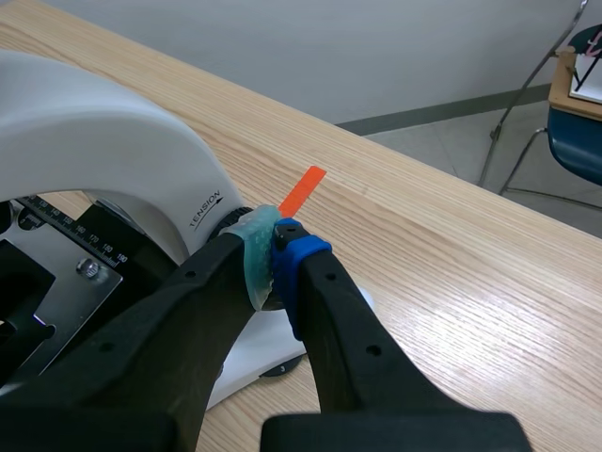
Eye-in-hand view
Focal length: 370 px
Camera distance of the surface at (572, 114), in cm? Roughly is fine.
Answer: 89 cm
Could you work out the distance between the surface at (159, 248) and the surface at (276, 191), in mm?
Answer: 232 mm
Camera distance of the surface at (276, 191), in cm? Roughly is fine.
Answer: 42 cm
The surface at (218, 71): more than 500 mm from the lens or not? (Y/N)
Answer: Y
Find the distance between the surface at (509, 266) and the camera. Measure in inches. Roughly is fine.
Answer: 14 in
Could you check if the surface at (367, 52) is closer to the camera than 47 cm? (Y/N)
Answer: N
